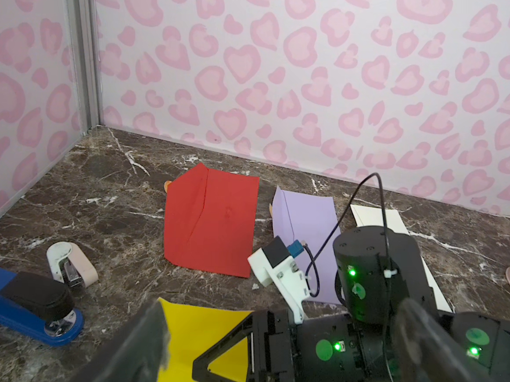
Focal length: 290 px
How far left/right must the TCP travel to sit in line with the blue stapler at (23, 300)? Left: 25.2 centimeters
how do i move the hand so it points straight at the yellow sheet at (199, 326), left/right and up/down Left: 9.8 centimeters, then down: 25.8 centimeters
The yellow sheet at (199, 326): how far in front of the fingers, along the direction the hand points? 16.9 centimeters
Robot self-check: advance 30 centimeters in gripper direction; still short of the blue stapler at (23, 300)? (yes/no) No
